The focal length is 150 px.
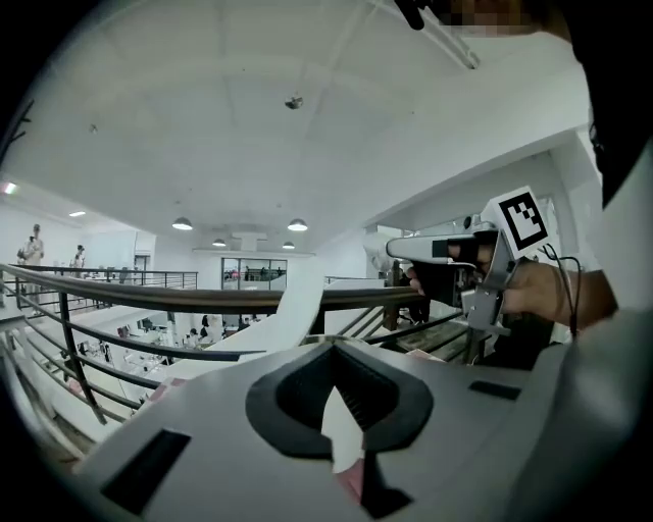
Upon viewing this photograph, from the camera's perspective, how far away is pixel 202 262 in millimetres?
5404

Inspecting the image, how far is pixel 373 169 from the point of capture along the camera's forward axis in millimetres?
2684

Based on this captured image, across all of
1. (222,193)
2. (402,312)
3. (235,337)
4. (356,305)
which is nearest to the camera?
(356,305)

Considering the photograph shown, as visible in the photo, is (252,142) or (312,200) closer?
(252,142)

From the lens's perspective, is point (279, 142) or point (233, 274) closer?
point (279, 142)

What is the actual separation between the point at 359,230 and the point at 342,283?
6.544 feet

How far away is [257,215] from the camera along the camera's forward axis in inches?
223.84

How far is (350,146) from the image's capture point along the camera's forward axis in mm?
2758

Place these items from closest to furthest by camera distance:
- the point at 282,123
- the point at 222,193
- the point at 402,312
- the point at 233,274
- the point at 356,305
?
the point at 356,305 < the point at 282,123 < the point at 402,312 < the point at 222,193 < the point at 233,274

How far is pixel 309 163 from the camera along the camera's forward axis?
326.5cm

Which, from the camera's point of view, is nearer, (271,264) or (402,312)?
(402,312)

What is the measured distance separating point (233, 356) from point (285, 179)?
169.50 inches

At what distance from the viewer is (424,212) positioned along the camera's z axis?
9.765ft

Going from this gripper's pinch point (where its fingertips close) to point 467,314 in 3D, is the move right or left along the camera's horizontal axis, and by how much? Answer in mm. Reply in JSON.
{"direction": "right", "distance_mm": 159}

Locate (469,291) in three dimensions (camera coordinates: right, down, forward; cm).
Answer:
(16.9, 3.4, 14.5)

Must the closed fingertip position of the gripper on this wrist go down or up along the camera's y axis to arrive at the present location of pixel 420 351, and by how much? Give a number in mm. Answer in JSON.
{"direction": "down", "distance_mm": 353}

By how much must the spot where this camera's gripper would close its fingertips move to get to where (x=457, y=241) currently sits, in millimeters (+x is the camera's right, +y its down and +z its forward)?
(139, -78, 34)

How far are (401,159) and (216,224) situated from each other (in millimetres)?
7087

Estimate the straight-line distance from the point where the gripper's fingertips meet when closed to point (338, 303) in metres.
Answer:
0.469

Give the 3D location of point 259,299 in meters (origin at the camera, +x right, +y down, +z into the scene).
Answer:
(-0.227, 0.120, 0.475)

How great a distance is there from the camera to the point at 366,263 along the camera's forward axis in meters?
3.571

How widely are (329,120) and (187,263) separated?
22.813 ft

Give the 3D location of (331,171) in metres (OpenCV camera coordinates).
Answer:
(0.062, -2.328, 3.571)

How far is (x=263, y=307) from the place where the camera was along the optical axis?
482mm

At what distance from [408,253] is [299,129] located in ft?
10.981

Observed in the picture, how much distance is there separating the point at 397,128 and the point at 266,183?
11.237 ft

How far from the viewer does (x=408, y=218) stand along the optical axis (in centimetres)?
339.2
